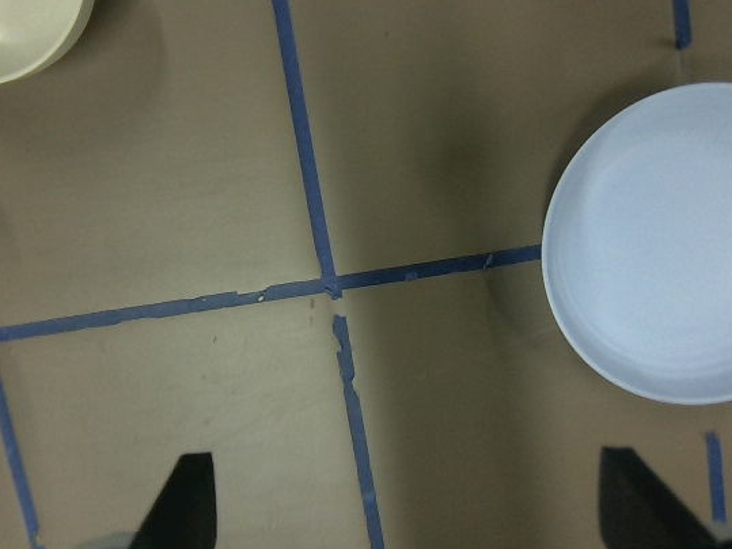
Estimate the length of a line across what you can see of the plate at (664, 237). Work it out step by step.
Real span ≈ 19.1 cm
Opposite edges: (662, 93), (662, 400)
Span in the image = 400 - 93 = 307 px
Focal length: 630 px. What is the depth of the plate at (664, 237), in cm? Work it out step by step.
Depth = focal length * real span / span in the image = 630 * 19.1 / 307 = 39.2 cm
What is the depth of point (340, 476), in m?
0.439
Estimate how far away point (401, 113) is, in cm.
40.2
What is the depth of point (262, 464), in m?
0.439
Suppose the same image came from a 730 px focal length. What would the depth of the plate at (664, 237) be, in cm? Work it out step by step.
Depth = focal length * real span / span in the image = 730 * 19.1 / 307 = 45.4 cm
